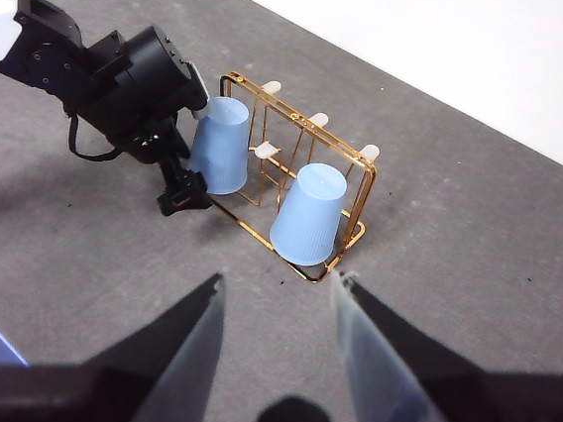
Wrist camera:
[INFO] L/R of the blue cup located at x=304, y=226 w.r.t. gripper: Right.
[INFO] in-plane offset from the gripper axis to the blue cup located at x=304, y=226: 2.0 centimeters right, then 13.6 centimeters down.
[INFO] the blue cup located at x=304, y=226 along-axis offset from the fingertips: 33.3 centimeters.
